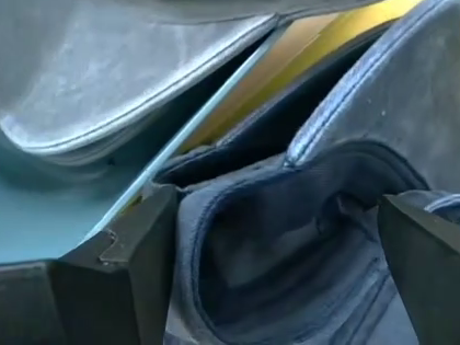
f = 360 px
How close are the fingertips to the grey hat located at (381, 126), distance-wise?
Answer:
0.044 metres away.
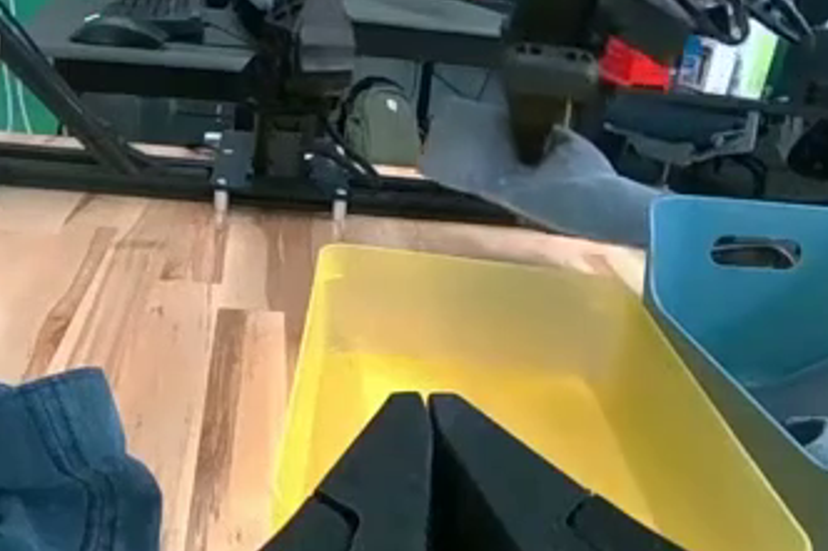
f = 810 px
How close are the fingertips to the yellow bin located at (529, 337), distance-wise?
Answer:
0.400 metres away.
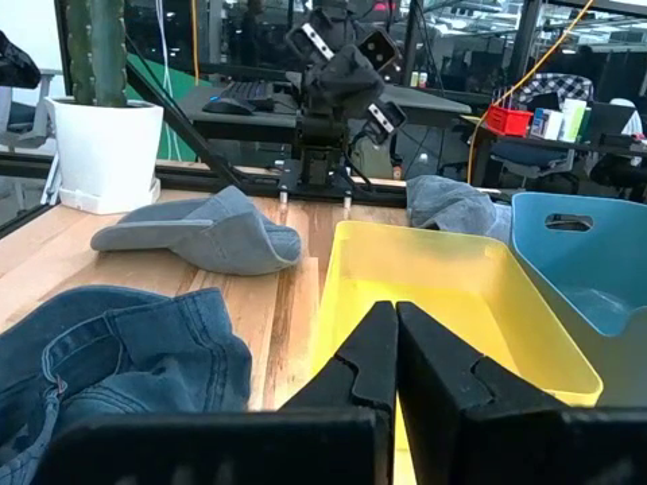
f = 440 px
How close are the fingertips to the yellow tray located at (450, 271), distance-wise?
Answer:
0.400 metres away.
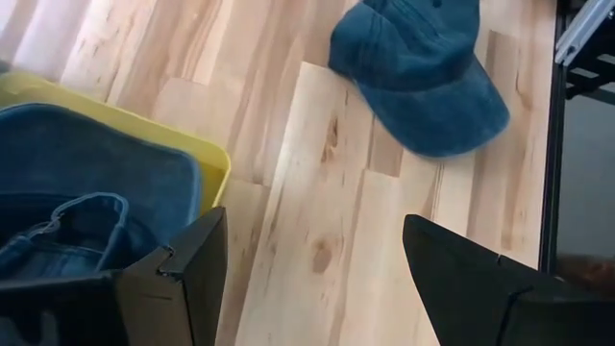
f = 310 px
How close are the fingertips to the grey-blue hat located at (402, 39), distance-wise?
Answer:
0.279 metres away.
